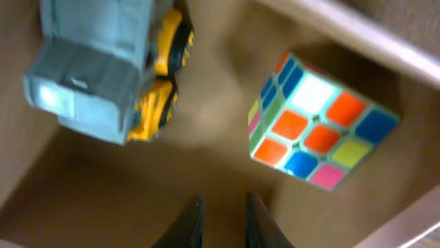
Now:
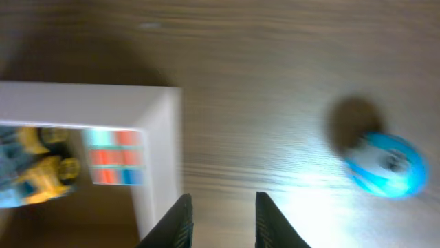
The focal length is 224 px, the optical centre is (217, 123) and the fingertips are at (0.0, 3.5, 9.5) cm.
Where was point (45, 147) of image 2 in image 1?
[169, 67]
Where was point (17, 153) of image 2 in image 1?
[151, 64]
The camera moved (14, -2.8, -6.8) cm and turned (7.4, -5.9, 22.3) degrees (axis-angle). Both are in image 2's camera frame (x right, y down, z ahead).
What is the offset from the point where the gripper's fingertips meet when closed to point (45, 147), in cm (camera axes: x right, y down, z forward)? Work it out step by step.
Same point in image 1: (169, 67)
Lens distortion: small
Corrected for the turn = (169, 67) rotated by (-7.4, 5.9, -22.3) degrees = (181, 114)
Disparity in x = 181 - 45 = 136 px
Pixels from centre = 181 - 217 = -36 px
Depth = (focal length * move right - pixels from centre * move ahead) / disparity = (224 * 14 - (-36) * (-6.8)) / 136 = (3136 - 244.8) / 136 = 2891.2 / 136 = 21.3 cm
Right of the camera ≈ -16.6 cm
Down from the camera ≈ 2.4 cm
From the fingertips = (right, down, depth) - fingertips = (-16.6, 2.4, 21.3) - (0.0, 3.5, 9.5) = (-16.6, -1.1, 11.8) cm
If I closed now, would that point be between the fingertips? no
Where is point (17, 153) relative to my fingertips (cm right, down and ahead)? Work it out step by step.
Same point in image 1: (151, 64)
Lens distortion: small
Corrected for the turn = (151, 64) rotated by (-7.4, 5.9, -22.3) degrees = (165, 118)
Disparity in x = 165 - 17 = 148 px
Pixels from centre = 165 - 217 = -52 px
Depth = (focal length * move right - pixels from centre * move ahead) / disparity = (224 * 14 - (-52) * (-6.8)) / 148 = (3136 - 353.6) / 148 = 2782.4 / 148 = 18.8 cm
Right of the camera ≈ -17.1 cm
Down from the camera ≈ 2.6 cm
From the fingertips = (right, down, depth) - fingertips = (-17.1, 2.6, 18.8) - (0.0, 3.5, 9.5) = (-17.1, -0.9, 9.3) cm
If I closed now, would that point be between the fingertips? no
